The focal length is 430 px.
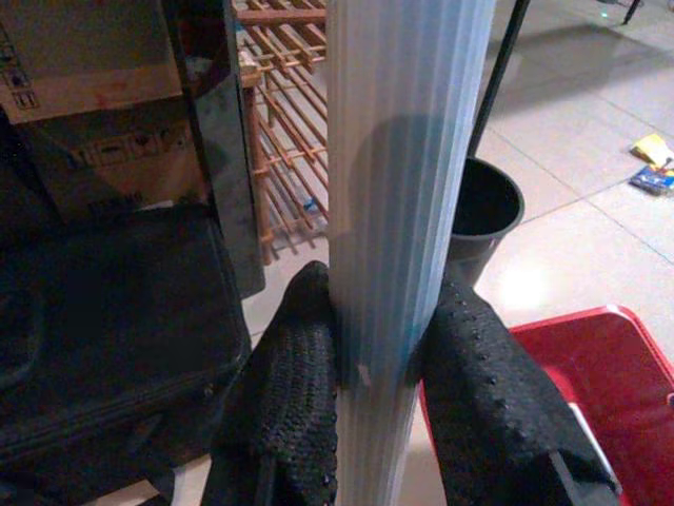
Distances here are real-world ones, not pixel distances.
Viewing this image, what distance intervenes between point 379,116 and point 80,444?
64.9 cm

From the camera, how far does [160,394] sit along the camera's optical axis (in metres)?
0.554

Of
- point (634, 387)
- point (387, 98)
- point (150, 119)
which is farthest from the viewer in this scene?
point (150, 119)

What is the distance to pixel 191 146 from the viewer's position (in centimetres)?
82.3

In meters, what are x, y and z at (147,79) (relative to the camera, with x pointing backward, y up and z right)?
(-0.651, 0.260, -0.291)

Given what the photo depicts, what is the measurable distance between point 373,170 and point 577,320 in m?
0.639

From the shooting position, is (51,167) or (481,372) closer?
(481,372)

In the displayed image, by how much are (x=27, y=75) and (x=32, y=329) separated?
1.145 ft

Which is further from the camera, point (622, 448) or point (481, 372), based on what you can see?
point (622, 448)

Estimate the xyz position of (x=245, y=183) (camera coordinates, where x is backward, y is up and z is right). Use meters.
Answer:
(-0.747, 0.116, -0.162)

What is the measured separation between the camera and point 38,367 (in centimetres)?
57.1

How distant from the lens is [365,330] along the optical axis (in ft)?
0.257

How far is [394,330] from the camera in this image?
7.7 centimetres

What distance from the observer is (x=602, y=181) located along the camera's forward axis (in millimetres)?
1295

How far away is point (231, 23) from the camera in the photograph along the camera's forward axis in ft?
1.813

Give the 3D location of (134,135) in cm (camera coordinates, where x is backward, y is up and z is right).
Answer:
(-75.3, 20.2, -36.0)

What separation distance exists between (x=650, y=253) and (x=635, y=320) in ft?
2.221

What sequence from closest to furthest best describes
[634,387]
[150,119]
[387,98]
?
[387,98]
[634,387]
[150,119]

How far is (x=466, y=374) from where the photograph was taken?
0.215ft

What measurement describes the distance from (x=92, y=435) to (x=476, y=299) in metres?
0.613

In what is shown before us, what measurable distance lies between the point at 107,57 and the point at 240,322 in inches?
16.54

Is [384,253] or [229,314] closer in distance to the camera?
[384,253]

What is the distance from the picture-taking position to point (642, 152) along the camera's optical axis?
1.375 metres
